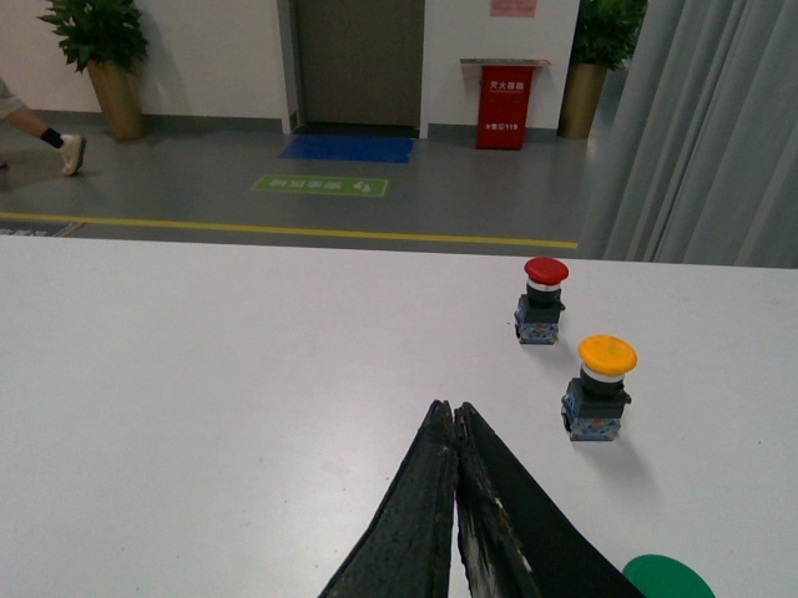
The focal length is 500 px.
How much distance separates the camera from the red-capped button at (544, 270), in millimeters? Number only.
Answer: 427
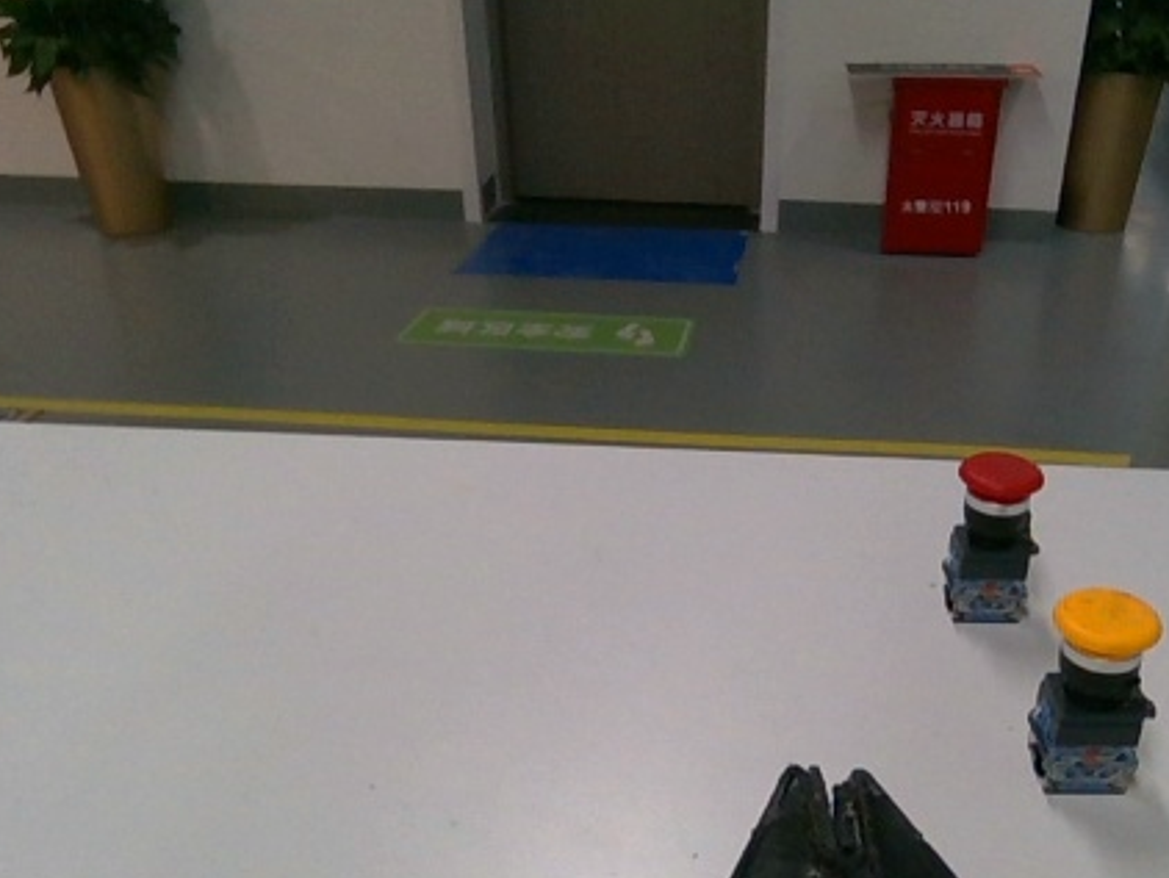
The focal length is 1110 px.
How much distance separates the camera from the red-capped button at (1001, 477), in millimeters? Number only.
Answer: 490
